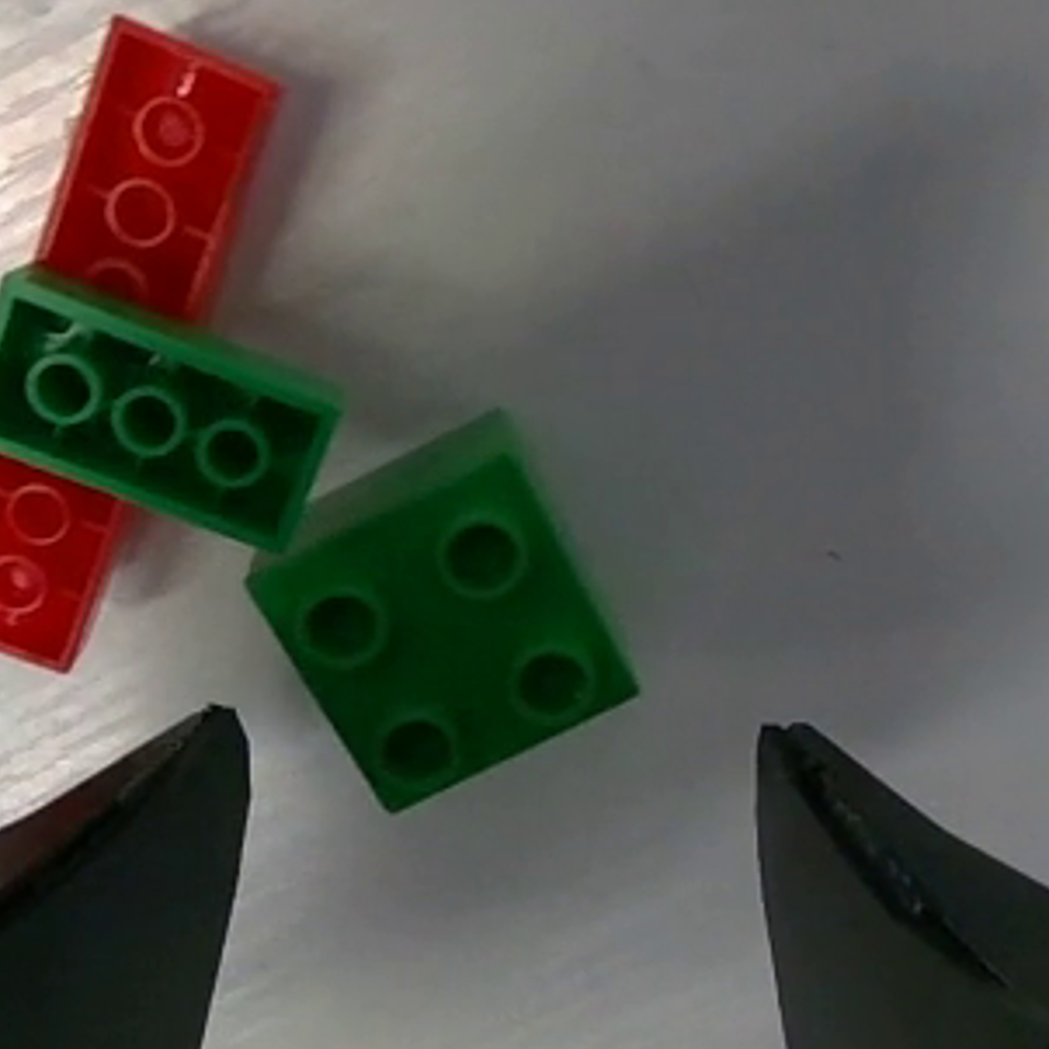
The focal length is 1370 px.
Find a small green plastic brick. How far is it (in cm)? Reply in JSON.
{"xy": [453, 640], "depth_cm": 14.2}
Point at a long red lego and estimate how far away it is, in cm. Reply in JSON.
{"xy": [151, 196], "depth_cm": 12.8}
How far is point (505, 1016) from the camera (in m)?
0.18
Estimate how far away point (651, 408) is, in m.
0.16
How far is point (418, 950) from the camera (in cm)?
17.8
